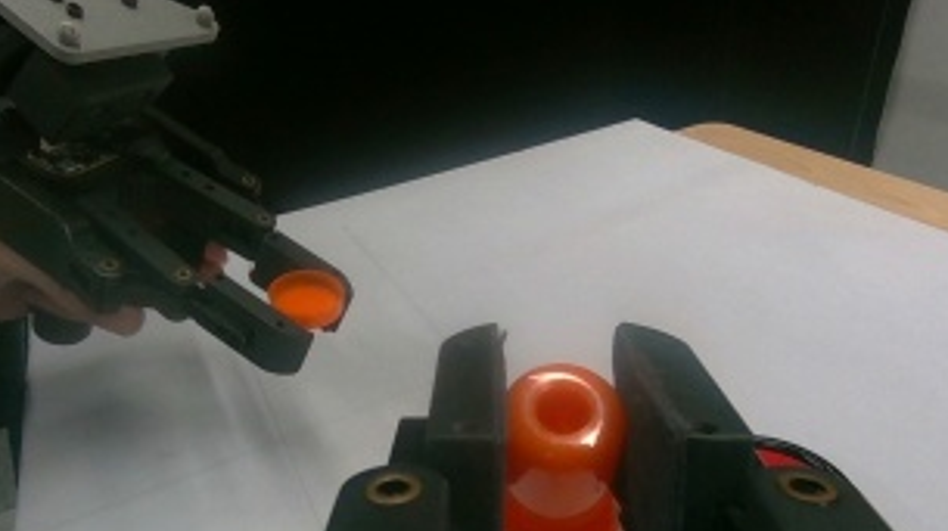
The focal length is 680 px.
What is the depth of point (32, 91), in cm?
20.5
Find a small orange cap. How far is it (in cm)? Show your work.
Position in the image: (306, 293)
Edges: (271, 299), (343, 299)
Apparent size = 343 - 271 = 72 px
Real size ≈ 2.5 cm
Distance from the camera = focal length × real size / apparent size = 680 × 2.5 / 72 = 23.6 cm
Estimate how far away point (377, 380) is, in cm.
32.9
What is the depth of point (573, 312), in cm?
36.4
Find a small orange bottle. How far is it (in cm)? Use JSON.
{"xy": [567, 411], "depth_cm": 8.7}
